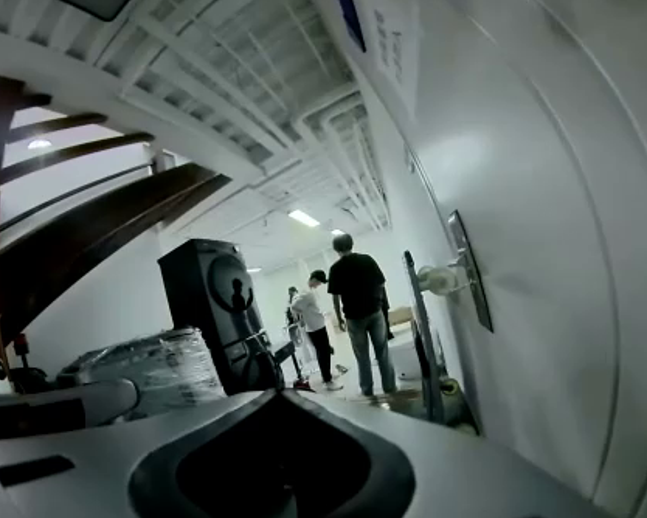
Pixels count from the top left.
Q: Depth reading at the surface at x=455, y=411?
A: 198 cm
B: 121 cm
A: B
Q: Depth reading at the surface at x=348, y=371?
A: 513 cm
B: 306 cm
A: B
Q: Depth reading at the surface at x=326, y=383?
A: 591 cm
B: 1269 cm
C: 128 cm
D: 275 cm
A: D
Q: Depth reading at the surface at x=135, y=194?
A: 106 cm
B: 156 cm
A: A
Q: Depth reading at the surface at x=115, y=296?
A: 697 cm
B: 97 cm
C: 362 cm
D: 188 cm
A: D
